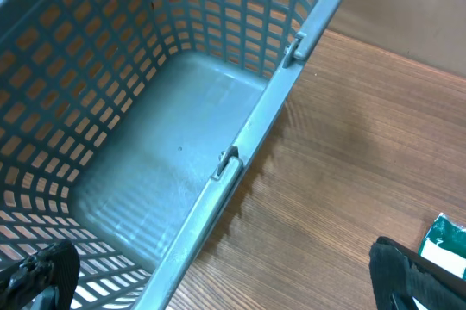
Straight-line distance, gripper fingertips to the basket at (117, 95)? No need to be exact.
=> around 413mm
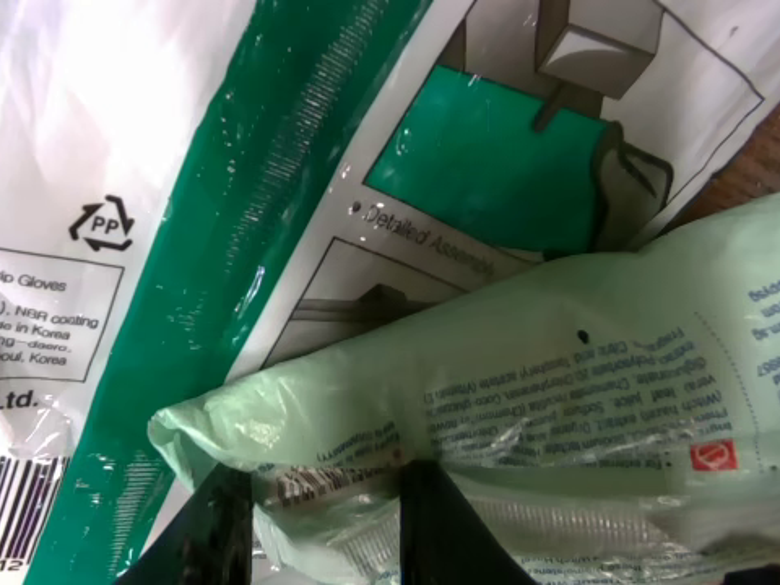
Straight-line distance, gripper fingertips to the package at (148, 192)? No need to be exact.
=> around 59mm
